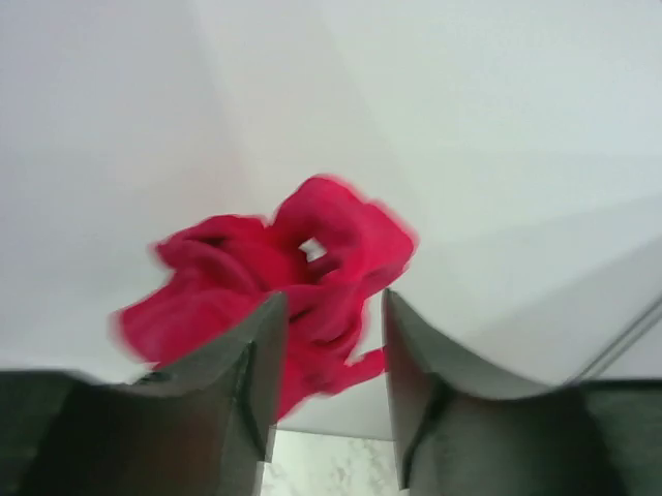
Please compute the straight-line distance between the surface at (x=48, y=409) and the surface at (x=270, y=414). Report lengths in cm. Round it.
8

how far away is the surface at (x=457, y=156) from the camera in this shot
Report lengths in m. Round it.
0.54

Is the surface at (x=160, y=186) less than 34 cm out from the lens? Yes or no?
No.

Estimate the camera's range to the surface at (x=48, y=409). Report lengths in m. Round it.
0.03

